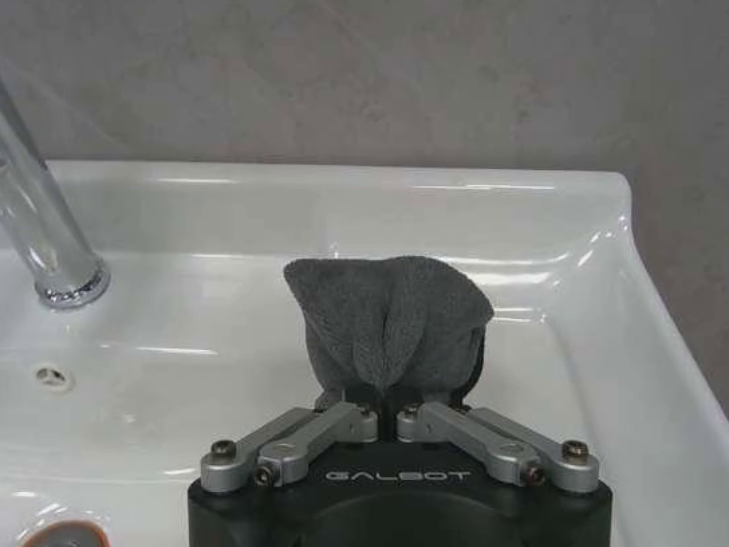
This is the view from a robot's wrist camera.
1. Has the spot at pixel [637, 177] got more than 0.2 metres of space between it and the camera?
yes
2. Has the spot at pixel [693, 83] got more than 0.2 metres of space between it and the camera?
yes
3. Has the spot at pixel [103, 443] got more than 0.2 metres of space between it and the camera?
yes
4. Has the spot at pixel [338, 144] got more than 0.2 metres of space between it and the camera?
yes
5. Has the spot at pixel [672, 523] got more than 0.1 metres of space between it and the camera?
yes
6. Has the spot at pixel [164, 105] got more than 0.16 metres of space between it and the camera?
yes
